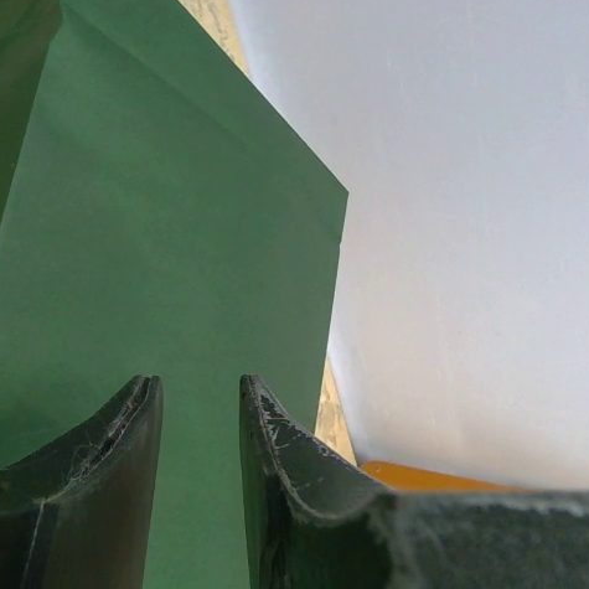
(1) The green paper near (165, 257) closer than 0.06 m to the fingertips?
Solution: No
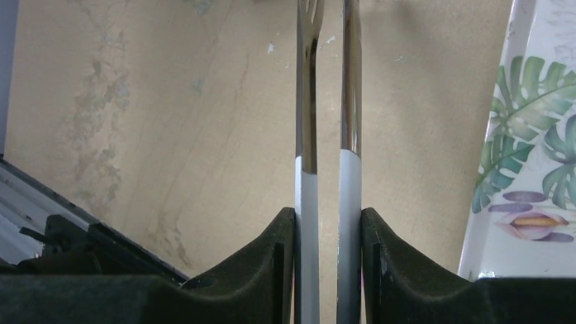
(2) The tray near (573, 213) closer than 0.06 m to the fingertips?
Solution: No
